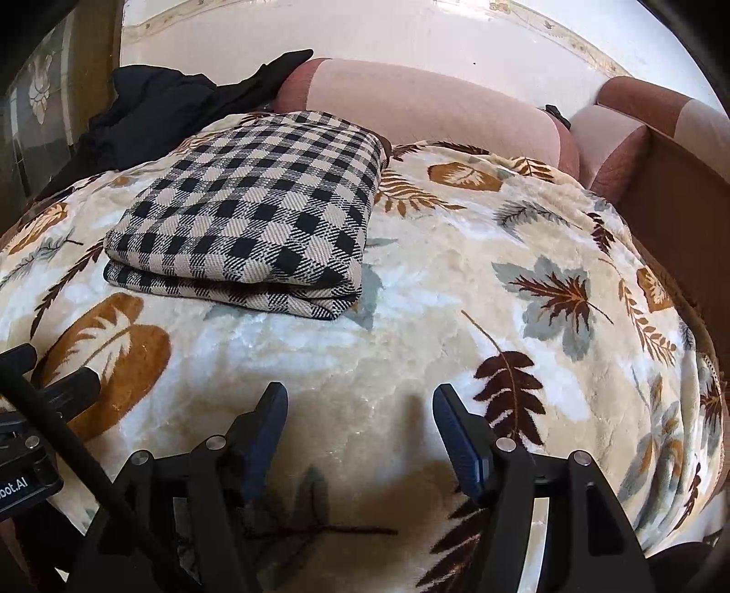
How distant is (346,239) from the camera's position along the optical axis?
16.5cm

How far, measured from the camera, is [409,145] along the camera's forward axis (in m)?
0.526

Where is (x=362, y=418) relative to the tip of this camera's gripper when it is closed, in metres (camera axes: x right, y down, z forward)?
(0.000, 0.014, 0.002)

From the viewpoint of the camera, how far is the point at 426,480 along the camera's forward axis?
111 mm

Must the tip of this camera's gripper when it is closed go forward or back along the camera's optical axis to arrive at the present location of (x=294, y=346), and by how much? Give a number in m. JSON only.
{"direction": "forward", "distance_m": 0.027}

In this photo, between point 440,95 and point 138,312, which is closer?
point 138,312

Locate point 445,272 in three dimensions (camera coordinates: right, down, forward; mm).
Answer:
(69, -34, 219)

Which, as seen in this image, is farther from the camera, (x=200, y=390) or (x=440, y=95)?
(x=440, y=95)

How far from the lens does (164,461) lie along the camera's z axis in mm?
63

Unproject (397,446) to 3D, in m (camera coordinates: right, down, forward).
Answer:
(0.018, 0.063, 0.122)

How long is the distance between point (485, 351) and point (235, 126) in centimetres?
62.1

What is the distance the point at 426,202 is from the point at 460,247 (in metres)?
0.087

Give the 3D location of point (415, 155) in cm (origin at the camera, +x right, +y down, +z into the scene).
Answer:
(10.5, -30.1, 46.7)

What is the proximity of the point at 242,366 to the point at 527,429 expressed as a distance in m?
0.164

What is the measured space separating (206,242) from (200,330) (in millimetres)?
53

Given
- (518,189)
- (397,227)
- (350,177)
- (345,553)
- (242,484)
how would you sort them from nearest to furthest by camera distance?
(242,484) < (345,553) < (350,177) < (397,227) < (518,189)

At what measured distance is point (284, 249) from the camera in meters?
0.142

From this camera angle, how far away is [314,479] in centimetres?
10.8

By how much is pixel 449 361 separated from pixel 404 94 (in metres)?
0.622

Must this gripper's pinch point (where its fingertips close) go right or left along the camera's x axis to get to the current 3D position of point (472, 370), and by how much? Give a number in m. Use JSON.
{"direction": "right", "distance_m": 0.066}

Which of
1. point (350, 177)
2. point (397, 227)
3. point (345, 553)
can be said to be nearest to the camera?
point (345, 553)

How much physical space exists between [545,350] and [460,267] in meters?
0.101

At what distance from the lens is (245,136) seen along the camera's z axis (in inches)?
8.21

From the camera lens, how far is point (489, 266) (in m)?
0.240

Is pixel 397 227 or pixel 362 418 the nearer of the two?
pixel 362 418

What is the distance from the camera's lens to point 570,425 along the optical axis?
0.133m

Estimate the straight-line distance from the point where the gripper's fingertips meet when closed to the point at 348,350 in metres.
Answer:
0.034
